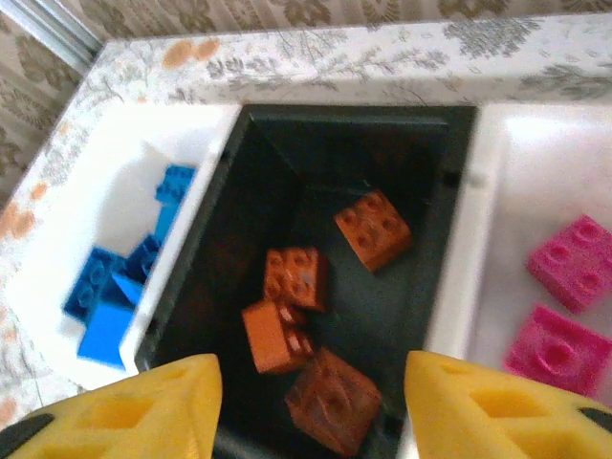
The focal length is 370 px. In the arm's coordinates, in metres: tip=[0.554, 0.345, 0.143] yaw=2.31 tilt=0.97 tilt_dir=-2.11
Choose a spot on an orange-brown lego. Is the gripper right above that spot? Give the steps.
Orange-brown lego: at (296, 272)
Where the gripper would land: (400, 393)
Gap right in the picture ~ -0.046 m
Gap up in the picture ~ 0.065 m
Picture right, in the arm's axes = (cos(yaw), sin(yaw)) = (cos(2.31), sin(2.31)) = (-0.674, 0.739)
Picture up, in the arm's axes = (-sin(yaw), cos(yaw)) = (-0.739, -0.674)
Move = gap right * picture right + gap up * picture up = -0.046 * (-0.674, 0.739) + 0.065 * (-0.739, -0.674) = (-0.017, -0.078) m
Goal = tip + move = (0.554, 0.345) + (-0.017, -0.078) = (0.537, 0.267) m
Length of the move = sqrt((-0.017)**2 + (-0.078)**2) = 0.080 m
Lined up (within 0.02 m)? 0.080 >= 0.02, so no
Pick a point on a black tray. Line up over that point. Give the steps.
Black tray: at (296, 163)
Where the gripper would land: (400, 393)
Gap right in the picture ~ -0.039 m
Gap up in the picture ~ 0.128 m
Picture right, in the arm's axes = (cos(yaw), sin(yaw)) = (cos(2.31), sin(2.31)) = (-0.674, 0.739)
Picture up, in the arm's axes = (-sin(yaw), cos(yaw)) = (-0.739, -0.674)
Move = gap right * picture right + gap up * picture up = -0.039 * (-0.674, 0.739) + 0.128 * (-0.739, -0.674) = (-0.068, -0.115) m
Goal = tip + move = (0.554, 0.345) + (-0.068, -0.115) = (0.486, 0.230) m
Length of the move = sqrt((-0.068)**2 + (-0.115)**2) = 0.134 m
Lined up to begin with (within 0.02 m)? 0.134 >= 0.02, so no
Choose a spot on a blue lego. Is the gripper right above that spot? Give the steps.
Blue lego: at (102, 262)
Where the gripper would land: (400, 393)
Gap right in the picture ~ -0.180 m
Gap up in the picture ~ 0.086 m
Picture right, in the arm's axes = (cos(yaw), sin(yaw)) = (cos(2.31), sin(2.31)) = (-0.674, 0.739)
Picture up, in the arm's axes = (-sin(yaw), cos(yaw)) = (-0.739, -0.674)
Move = gap right * picture right + gap up * picture up = -0.180 * (-0.674, 0.739) + 0.086 * (-0.739, -0.674) = (0.058, -0.191) m
Goal = tip + move = (0.554, 0.345) + (0.058, -0.191) = (0.612, 0.154) m
Length of the move = sqrt(0.058**2 + (-0.191)**2) = 0.200 m
Lined up (within 0.02 m)? 0.200 >= 0.02, so no
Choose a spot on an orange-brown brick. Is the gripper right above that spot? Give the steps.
Orange-brown brick: at (373, 227)
Where the gripper would land: (400, 393)
Gap right in the picture ~ 0.000 m
Gap up in the picture ~ 0.084 m
Picture right, in the arm's axes = (cos(yaw), sin(yaw)) = (cos(2.31), sin(2.31)) = (-0.674, 0.739)
Picture up, in the arm's axes = (-sin(yaw), cos(yaw)) = (-0.739, -0.674)
Move = gap right * picture right + gap up * picture up = 0.000 * (-0.674, 0.739) + 0.084 * (-0.739, -0.674) = (-0.062, -0.057) m
Goal = tip + move = (0.554, 0.345) + (-0.062, -0.057) = (0.492, 0.288) m
Length of the move = sqrt((-0.062)**2 + (-0.057)**2) = 0.084 m
Lined up (within 0.02 m)? 0.084 >= 0.02, so no
